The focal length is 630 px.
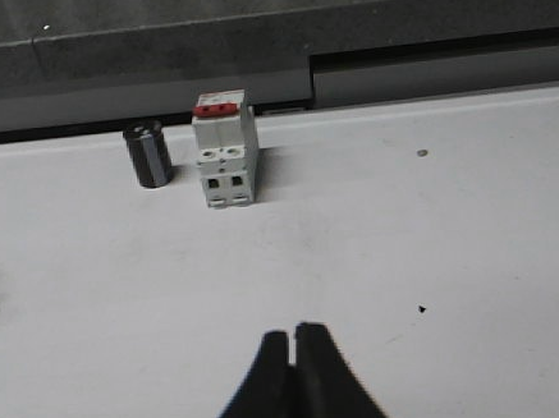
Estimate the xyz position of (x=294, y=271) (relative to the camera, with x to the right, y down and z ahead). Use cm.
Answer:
(1.0, 4.0, 40.4)

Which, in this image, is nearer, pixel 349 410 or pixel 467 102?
pixel 349 410

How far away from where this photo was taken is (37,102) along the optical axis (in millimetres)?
585

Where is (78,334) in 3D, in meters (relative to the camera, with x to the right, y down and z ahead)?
(-0.122, 0.076, 0.387)

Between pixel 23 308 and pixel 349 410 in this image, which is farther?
pixel 23 308

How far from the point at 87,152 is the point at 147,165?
0.10 meters

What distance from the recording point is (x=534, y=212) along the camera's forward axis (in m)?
0.42

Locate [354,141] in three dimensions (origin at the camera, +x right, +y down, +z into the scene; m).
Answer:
(0.063, -0.056, 0.521)

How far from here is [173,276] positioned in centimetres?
41.8

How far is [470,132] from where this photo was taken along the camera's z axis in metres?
0.51

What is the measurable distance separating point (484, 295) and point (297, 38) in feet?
0.88

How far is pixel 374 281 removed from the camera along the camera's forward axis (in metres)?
0.39

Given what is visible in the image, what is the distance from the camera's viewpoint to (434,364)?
0.33 m

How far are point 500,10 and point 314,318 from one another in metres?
0.30

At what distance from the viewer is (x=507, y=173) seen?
0.46 meters

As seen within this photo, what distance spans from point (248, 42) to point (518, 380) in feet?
1.11

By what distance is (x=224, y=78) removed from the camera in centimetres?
56.1

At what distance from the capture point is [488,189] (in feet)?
1.46

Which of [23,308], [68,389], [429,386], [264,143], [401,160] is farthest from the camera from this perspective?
[264,143]

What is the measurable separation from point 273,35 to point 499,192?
0.22 m

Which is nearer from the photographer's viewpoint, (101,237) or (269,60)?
(101,237)

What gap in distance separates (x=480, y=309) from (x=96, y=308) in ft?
0.77

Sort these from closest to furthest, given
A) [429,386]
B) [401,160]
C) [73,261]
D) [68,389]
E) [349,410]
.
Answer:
1. [349,410]
2. [429,386]
3. [68,389]
4. [73,261]
5. [401,160]
